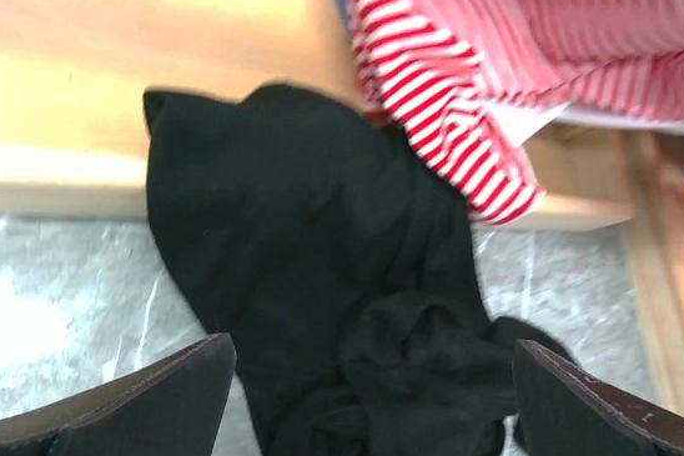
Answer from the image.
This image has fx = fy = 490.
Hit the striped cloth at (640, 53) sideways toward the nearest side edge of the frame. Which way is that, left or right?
Right.
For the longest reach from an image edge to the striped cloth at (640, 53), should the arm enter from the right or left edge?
Left.
